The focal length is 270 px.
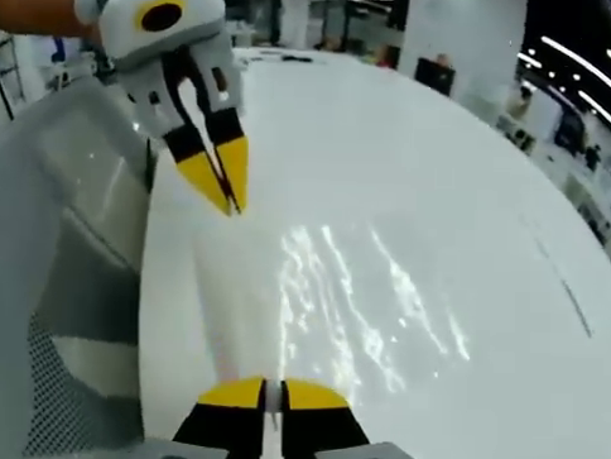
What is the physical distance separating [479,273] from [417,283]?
0.278 feet

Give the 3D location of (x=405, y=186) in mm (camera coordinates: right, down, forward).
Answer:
(137, -59, 342)

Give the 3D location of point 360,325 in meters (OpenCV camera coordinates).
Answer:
(0.045, 0.075, 0.199)

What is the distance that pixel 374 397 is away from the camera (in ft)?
0.517

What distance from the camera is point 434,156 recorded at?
1.383 ft

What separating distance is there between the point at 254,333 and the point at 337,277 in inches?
3.44

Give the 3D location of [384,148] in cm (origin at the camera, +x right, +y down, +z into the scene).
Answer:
(13.5, -13.5, 42.2)

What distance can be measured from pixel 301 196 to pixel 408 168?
0.602 ft

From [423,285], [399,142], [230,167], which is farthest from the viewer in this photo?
[399,142]

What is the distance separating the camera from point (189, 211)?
28.4 cm

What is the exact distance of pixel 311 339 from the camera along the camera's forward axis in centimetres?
18.9

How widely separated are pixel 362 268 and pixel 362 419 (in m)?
0.132

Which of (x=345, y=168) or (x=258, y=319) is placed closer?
(x=258, y=319)

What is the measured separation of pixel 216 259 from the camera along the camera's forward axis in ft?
0.782

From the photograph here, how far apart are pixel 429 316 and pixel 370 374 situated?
0.076 meters

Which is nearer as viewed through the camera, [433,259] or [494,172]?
[433,259]

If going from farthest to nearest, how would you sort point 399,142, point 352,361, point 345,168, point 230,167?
point 399,142, point 345,168, point 352,361, point 230,167

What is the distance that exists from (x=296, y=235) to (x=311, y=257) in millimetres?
31

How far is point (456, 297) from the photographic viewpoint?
22.0 cm

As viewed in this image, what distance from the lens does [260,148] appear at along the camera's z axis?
0.400 meters

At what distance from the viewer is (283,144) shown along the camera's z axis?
41.0 cm

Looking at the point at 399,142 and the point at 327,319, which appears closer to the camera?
the point at 327,319

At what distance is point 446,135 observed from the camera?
19.89 inches
